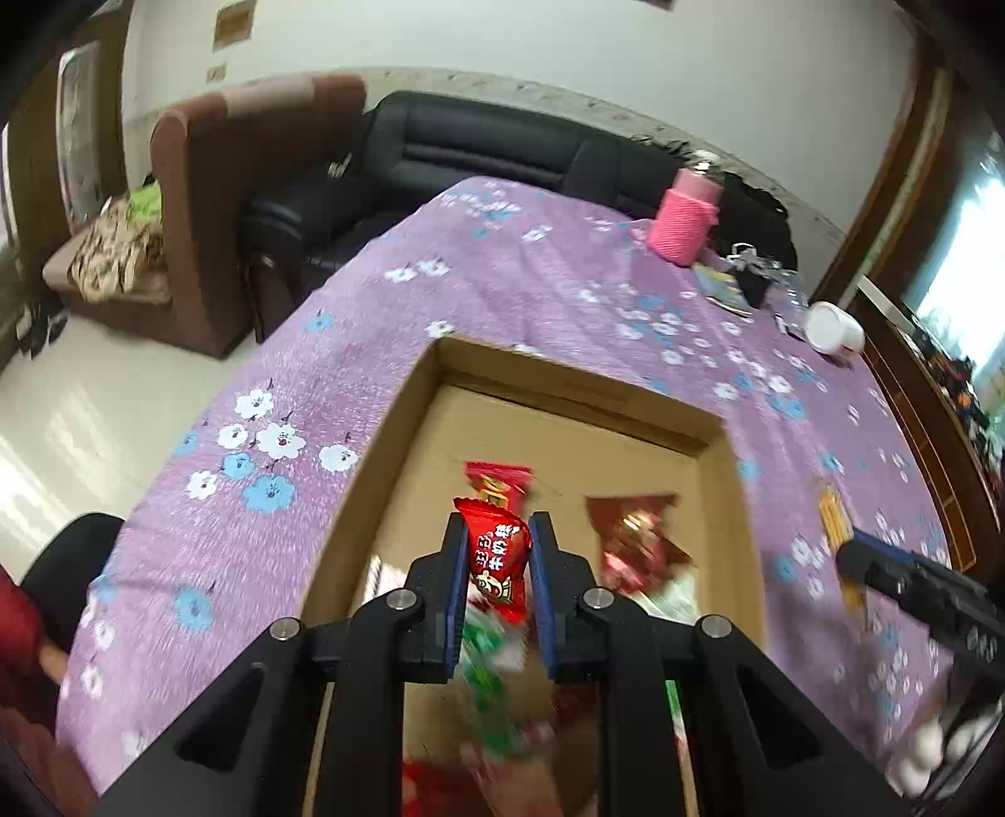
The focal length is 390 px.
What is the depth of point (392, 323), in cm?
27.3
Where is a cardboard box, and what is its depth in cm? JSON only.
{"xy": [591, 435], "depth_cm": 25.1}
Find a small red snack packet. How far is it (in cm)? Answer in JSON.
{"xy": [500, 483], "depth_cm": 19.3}
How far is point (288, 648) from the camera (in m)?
0.060
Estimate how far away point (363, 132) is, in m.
1.153
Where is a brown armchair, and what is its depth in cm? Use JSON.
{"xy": [228, 146], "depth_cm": 68.2}
